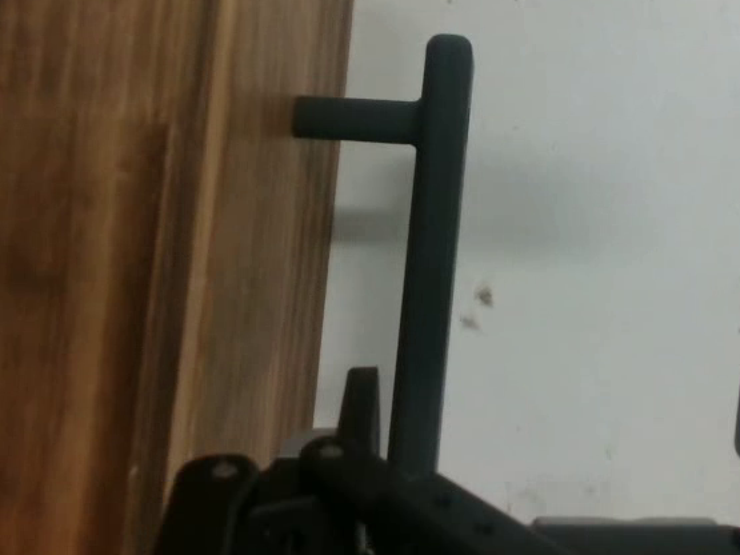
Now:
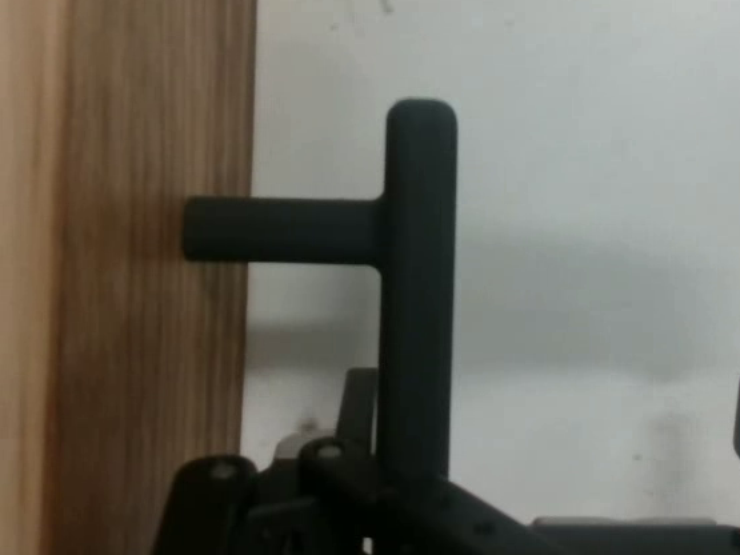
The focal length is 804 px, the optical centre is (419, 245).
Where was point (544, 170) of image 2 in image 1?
[675, 109]
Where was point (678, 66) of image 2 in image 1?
out of view
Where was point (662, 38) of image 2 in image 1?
out of view
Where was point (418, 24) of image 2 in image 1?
out of view
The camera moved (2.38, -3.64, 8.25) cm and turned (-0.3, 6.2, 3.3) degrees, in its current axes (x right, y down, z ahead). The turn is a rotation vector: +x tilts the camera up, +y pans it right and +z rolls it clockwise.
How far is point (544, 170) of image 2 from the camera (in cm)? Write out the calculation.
Match in image 1: (675, 109)
Lens distortion: small
Without the rotation = (675, 109) rotated by (0.3, -6.2, -3.3) degrees = (574, 97)
Parallax in y = 97 - 170 = -73 px
Pixels from centre = 97 - 245 = -148 px
Depth = (focal length * move down - pixels from centre * move ahead) / parallax = (804 * (-3.64) - (-148) * 8.25) / (-73) = (-2926.56 - (-1221)) / (-73) = -1705.56 / (-73) = 23.4 cm
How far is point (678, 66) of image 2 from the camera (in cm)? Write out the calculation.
Match in image 1: out of view, so can't triangulate
Depth by eye: about 23.4 cm
